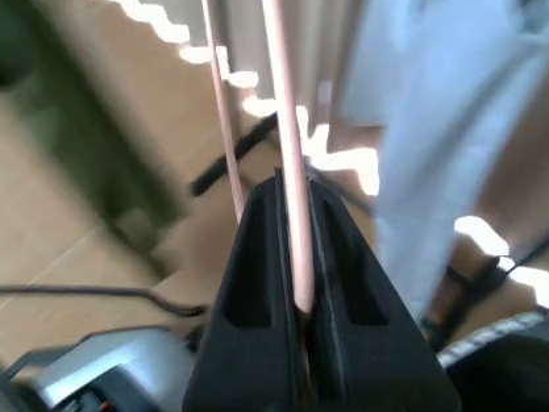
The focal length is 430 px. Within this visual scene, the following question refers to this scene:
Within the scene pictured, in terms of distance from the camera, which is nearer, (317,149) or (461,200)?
(461,200)

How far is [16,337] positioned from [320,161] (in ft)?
3.01

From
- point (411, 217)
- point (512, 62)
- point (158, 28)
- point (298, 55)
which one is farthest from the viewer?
point (158, 28)

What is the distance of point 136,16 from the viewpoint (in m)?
1.54

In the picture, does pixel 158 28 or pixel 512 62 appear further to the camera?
pixel 158 28

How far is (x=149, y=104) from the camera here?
138.1cm

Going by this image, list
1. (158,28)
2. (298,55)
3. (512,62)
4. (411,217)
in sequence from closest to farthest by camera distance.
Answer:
1. (512,62)
2. (411,217)
3. (298,55)
4. (158,28)

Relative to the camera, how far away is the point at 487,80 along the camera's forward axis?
1.181 ft

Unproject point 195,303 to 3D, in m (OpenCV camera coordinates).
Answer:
(-0.197, 0.241, 1.056)

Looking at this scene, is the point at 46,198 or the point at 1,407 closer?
the point at 1,407

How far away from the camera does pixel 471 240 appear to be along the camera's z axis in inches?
44.38

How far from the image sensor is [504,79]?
35.2 centimetres

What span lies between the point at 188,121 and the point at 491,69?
1.08m

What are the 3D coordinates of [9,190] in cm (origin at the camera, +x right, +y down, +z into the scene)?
(-79.3, -4.7, 125.3)

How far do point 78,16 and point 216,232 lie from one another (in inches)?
43.00

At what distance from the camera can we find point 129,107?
4.578ft

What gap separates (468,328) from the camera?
3.191 ft

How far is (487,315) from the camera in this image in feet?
3.22

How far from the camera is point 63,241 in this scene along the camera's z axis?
1.16m

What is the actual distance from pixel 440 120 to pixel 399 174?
116mm

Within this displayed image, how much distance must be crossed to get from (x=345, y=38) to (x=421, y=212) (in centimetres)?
43.7

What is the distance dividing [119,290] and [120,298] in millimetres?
22

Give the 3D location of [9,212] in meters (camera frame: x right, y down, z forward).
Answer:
(-0.771, 0.019, 1.218)
